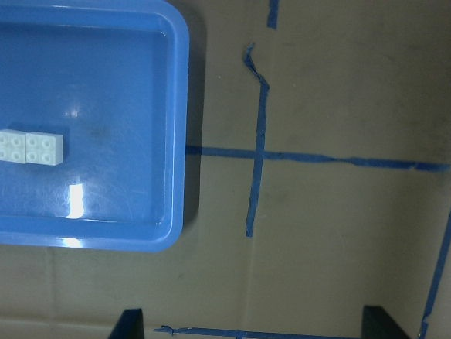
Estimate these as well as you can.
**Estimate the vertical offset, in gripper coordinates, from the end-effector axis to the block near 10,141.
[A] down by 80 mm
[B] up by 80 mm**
[B]

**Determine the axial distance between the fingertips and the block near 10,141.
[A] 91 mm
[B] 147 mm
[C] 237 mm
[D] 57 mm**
[C]

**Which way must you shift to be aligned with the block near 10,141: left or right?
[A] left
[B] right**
[A]

